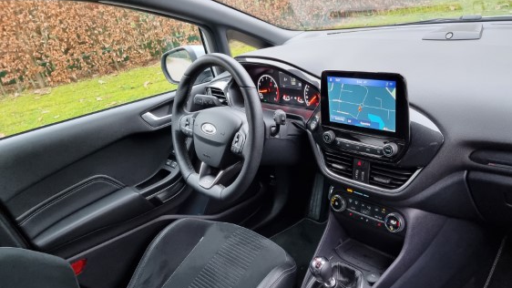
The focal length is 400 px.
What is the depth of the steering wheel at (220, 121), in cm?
105.1
